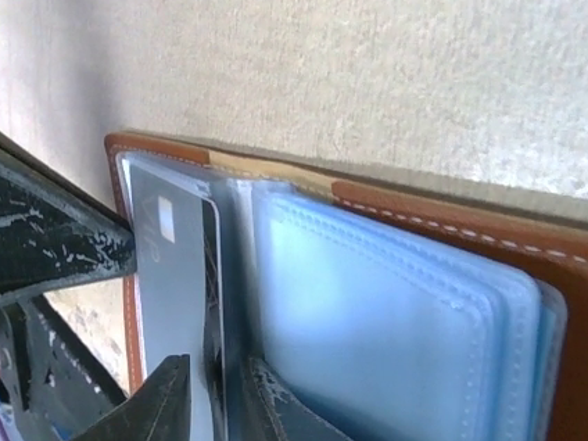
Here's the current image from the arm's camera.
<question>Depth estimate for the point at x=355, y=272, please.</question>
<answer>I'd say 10 cm.</answer>
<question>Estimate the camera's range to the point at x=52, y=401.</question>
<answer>Depth: 31 cm.</answer>
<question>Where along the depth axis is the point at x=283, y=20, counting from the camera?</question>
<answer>Depth: 12 cm.</answer>
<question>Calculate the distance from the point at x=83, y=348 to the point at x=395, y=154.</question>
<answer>I get 21 cm.</answer>
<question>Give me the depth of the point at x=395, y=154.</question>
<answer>Depth: 11 cm.</answer>
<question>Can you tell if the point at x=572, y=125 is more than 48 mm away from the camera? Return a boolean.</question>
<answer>True</answer>
